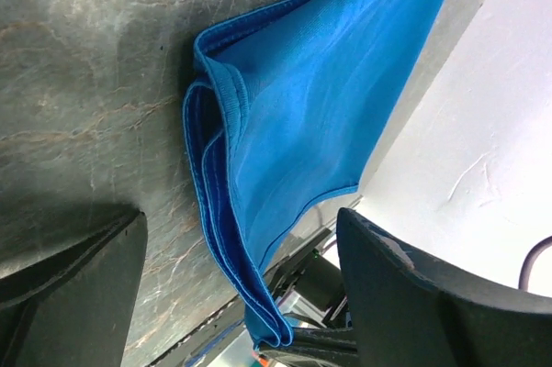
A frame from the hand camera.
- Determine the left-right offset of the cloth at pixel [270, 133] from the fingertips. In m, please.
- 0.015 meters right
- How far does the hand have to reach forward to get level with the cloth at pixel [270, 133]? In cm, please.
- 4.9 centimeters
